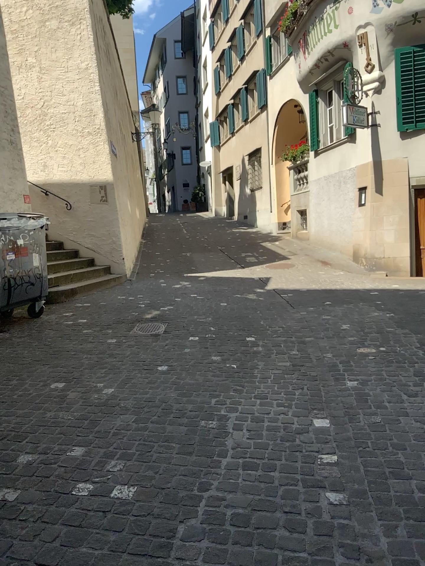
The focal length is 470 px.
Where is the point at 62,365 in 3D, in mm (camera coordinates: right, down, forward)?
(-1312, 724, 4098)

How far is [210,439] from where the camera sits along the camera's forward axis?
2.69 m

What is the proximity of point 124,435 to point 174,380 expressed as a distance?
946mm

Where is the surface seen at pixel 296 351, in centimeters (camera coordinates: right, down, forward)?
(77, 65, 438)

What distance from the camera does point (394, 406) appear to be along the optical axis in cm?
301

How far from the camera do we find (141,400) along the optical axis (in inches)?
129

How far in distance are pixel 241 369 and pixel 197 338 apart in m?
1.10

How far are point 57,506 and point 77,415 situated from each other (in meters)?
0.95

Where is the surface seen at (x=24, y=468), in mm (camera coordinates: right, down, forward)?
(-977, 970, 2445)

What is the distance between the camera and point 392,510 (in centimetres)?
203

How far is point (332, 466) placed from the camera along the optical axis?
2.38 m

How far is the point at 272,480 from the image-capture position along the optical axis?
229 cm

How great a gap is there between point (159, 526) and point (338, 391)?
70.1 inches

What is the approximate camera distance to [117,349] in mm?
4527

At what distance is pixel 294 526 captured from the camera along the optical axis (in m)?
1.96

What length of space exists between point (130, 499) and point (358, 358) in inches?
99.3

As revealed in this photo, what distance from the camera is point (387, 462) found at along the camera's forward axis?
2.40 meters
